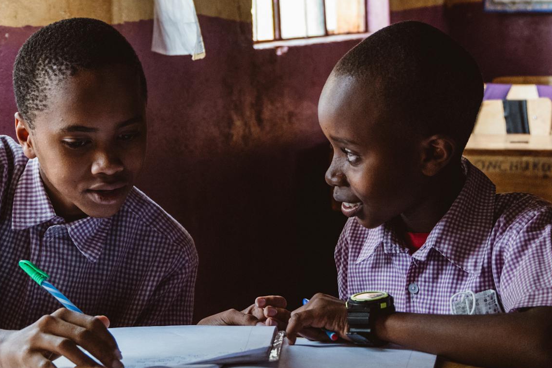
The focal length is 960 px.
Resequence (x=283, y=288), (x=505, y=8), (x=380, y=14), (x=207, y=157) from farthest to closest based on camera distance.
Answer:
1. (x=505, y=8)
2. (x=380, y=14)
3. (x=283, y=288)
4. (x=207, y=157)

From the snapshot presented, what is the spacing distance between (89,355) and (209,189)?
2220 millimetres

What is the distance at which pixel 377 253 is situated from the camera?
1.68 metres

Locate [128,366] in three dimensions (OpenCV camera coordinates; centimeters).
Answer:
(-19, 23, 121)

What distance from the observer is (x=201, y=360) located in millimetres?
1245

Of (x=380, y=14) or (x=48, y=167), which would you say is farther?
(x=380, y=14)

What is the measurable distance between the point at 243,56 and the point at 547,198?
1250 mm

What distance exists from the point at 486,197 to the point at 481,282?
14 cm

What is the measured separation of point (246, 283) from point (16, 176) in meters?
2.19

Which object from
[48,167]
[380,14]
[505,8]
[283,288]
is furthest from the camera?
[505,8]

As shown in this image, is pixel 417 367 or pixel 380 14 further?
pixel 380 14

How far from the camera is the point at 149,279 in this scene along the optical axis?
66.2 inches

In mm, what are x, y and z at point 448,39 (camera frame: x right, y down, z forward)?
(290, -244, 1633)

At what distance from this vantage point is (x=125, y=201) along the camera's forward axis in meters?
1.67

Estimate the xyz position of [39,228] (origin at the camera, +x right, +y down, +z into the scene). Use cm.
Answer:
(-40, 8, 160)

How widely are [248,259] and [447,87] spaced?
2.27 metres

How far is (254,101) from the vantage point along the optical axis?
12.2 ft

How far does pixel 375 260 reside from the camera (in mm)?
1686

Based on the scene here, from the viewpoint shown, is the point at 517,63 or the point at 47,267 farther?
the point at 517,63

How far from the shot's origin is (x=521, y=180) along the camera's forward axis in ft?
12.1

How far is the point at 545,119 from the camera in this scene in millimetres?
4191

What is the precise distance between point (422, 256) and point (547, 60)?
447 cm

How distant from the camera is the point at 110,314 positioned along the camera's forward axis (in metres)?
1.66
